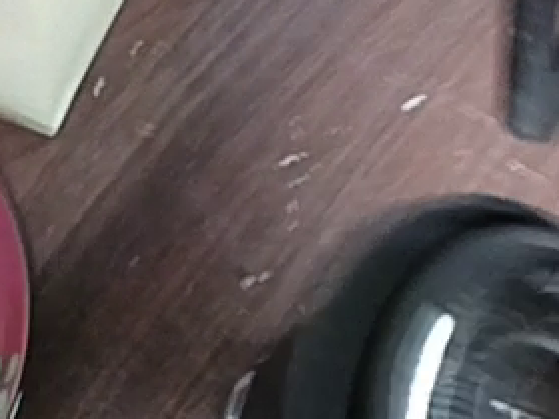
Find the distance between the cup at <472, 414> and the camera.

The cup at <472, 414> appears at a camera distance of 10.2 cm.

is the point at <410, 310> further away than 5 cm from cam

Yes

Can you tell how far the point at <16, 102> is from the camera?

The camera is separated from the point at <16, 102> by 21.2 cm.

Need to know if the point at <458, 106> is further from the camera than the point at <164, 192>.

Yes

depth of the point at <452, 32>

As far as I can tell, the point at <452, 32> is 28.9 cm from the camera.

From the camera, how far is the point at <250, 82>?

Along the camera's viewing axis, the point at <250, 82> is 25.5 cm out.

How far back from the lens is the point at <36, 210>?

The depth of the point at <36, 210> is 21.9 cm.

